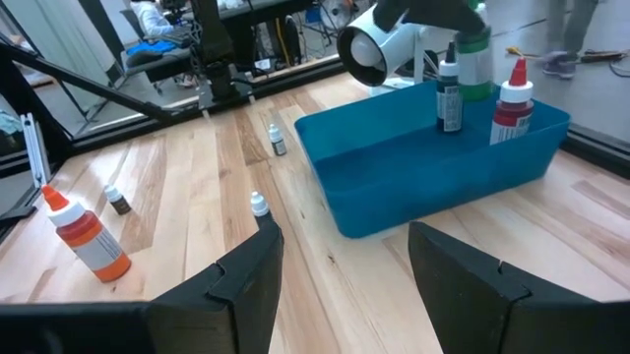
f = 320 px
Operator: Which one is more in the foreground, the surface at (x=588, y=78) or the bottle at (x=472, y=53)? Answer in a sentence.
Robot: Comparing the surface at (x=588, y=78) with the bottle at (x=472, y=53), the nearer to the camera is the bottle at (x=472, y=53).
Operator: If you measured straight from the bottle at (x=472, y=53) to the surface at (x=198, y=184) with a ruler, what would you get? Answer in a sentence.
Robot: distance from the bottle at (x=472, y=53) to the surface at (x=198, y=184) is roughly 397 mm
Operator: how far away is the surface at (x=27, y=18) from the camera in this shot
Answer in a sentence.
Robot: The distance between the lens and the surface at (x=27, y=18) is 3392 mm.
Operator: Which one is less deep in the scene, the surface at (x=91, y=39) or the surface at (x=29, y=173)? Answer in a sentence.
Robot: In the depth comparison of the surface at (x=91, y=39) and the surface at (x=29, y=173), the closer one is the surface at (x=29, y=173).
